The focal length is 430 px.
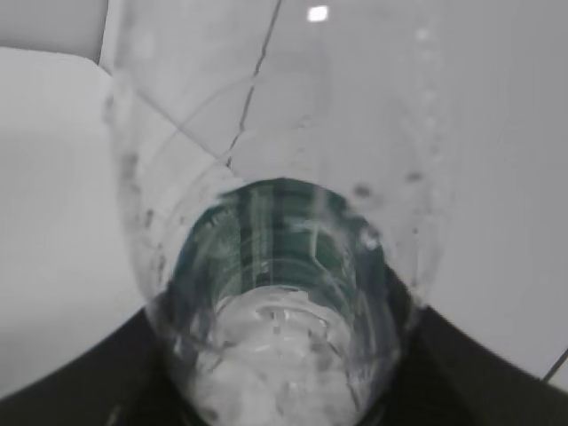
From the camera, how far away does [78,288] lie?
32.2 cm

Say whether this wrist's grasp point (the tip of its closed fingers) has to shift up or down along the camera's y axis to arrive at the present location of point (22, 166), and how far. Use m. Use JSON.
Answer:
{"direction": "up", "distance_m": 0.056}

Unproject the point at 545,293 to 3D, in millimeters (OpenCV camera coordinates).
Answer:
(212, 79, 360)

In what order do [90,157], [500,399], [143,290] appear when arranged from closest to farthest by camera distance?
[500,399] → [143,290] → [90,157]

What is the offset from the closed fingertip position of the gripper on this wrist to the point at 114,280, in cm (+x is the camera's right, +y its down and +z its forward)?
(-13.3, 4.0, 22.0)

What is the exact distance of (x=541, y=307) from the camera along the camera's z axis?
363 millimetres

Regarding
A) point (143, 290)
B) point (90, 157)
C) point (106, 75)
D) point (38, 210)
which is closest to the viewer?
point (143, 290)

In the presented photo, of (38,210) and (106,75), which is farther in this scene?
(106,75)

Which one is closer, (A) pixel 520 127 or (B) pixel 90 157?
(A) pixel 520 127

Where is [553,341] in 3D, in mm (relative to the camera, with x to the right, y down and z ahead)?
(219, 119, 360)

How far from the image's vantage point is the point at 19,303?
29.3 centimetres

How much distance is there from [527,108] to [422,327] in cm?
33.2

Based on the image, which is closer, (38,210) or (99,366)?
(99,366)

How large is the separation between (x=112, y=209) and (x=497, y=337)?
374 millimetres

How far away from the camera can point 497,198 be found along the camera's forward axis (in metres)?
0.38

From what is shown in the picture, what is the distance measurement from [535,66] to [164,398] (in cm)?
37.1

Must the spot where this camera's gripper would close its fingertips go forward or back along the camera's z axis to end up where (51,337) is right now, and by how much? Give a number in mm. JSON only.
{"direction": "forward", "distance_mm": 158}

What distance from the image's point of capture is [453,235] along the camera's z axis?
402 mm

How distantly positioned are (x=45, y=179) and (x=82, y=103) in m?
0.23

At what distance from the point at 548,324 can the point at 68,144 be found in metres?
0.52

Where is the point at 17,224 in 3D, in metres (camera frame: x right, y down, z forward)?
(-0.222, 0.023, 0.362)

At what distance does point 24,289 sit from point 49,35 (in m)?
0.61

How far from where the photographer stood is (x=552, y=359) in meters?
0.36

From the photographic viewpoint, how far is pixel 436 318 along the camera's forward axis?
8.8 centimetres

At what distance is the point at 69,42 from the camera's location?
2.572 feet

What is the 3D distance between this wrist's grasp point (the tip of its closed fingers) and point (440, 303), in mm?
342

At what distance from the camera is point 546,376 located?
14.47 inches
